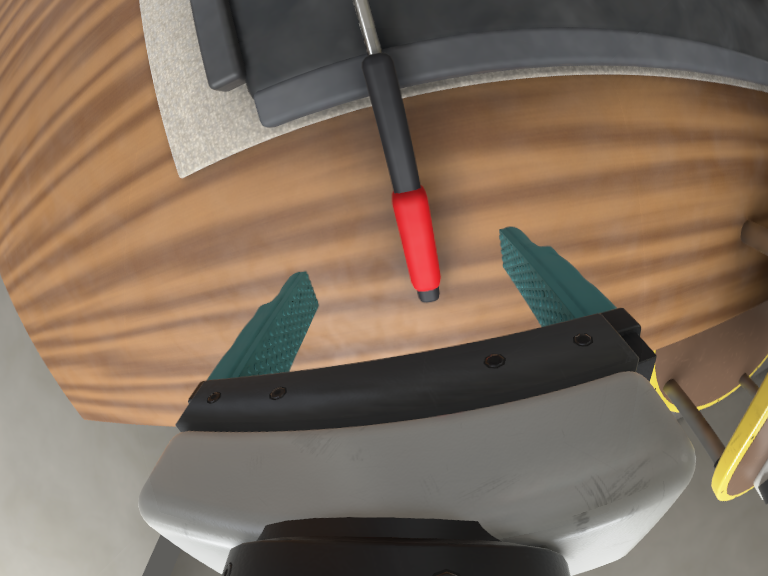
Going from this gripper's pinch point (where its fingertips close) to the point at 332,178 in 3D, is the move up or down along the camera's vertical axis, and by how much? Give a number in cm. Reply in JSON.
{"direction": "up", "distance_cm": 7.0}

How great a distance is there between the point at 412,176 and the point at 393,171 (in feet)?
0.038

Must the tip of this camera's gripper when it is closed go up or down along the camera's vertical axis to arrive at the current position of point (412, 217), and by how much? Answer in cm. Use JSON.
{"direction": "up", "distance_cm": 3.2}

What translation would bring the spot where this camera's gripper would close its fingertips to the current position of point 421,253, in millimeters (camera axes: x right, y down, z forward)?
(13, -12, 29)

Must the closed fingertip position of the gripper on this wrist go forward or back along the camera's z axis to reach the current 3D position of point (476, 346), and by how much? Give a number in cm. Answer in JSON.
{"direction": "back", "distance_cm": 11.3}

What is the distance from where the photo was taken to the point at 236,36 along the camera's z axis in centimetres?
15.2

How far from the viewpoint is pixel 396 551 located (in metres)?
0.029

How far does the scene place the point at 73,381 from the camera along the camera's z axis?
38.0cm

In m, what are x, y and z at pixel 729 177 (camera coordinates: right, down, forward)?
(0.355, -0.114, 0.193)

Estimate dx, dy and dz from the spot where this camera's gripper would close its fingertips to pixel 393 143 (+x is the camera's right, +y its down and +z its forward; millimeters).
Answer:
(-6, -69, -14)

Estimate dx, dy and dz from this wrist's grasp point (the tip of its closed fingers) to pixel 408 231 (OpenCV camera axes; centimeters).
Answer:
(0.4, -2.4, 1.8)

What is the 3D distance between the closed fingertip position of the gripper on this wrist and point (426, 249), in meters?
0.034

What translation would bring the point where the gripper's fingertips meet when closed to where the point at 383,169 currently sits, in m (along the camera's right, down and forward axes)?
(-0.012, -0.074, 0.043)

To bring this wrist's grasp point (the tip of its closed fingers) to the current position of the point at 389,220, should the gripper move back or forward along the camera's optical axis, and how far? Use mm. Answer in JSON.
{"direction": "forward", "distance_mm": 60}

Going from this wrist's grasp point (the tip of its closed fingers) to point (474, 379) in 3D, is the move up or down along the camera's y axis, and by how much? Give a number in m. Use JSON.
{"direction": "down", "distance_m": 0.029}

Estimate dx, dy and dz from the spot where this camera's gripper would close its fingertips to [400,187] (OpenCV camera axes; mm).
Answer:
(-2, -48, 4)

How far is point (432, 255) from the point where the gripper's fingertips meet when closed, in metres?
0.039

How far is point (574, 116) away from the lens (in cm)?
19.8

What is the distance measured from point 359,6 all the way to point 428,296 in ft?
0.651
